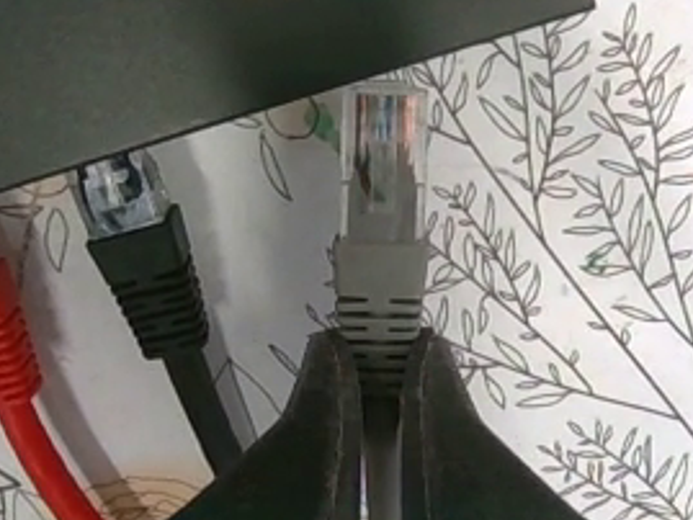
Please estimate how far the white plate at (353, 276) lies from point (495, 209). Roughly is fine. I don't see a white plate.
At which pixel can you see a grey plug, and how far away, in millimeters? (382, 155), 135 millimeters
